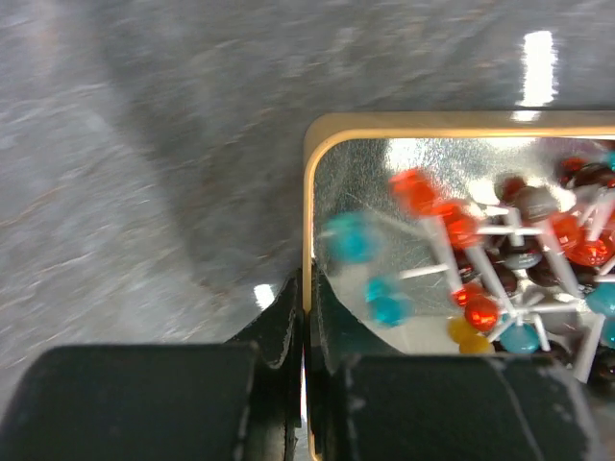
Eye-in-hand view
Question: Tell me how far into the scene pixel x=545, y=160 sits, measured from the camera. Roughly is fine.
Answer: ~14 centimetres

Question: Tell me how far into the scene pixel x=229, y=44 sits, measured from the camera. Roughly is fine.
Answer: ~12 centimetres

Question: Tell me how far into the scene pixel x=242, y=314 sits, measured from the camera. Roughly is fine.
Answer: ~16 centimetres

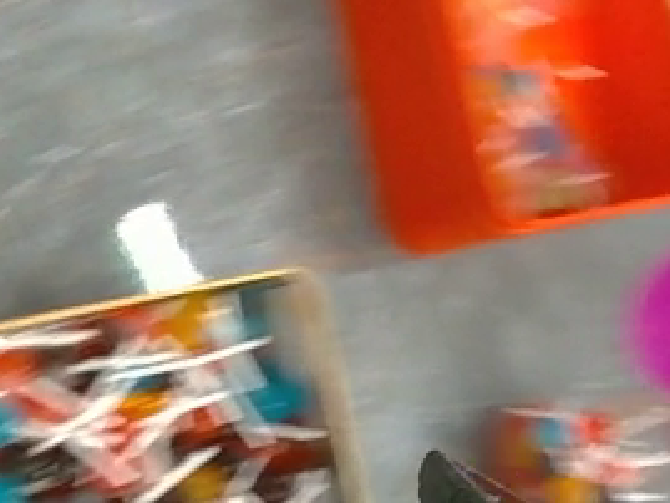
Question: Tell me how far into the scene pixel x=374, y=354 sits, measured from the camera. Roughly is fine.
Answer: ~41 centimetres

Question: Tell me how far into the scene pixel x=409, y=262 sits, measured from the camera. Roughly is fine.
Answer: ~44 centimetres

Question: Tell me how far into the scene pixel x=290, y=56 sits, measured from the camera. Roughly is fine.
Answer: ~41 centimetres

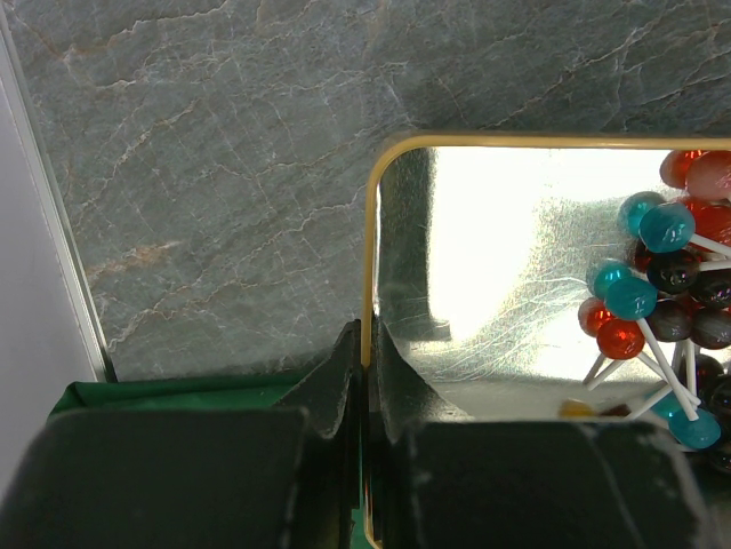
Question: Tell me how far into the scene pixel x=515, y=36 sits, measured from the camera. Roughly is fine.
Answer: ~16 centimetres

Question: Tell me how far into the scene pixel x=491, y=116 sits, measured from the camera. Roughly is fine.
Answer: ~17 centimetres

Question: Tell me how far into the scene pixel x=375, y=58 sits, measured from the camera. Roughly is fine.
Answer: ~18 centimetres

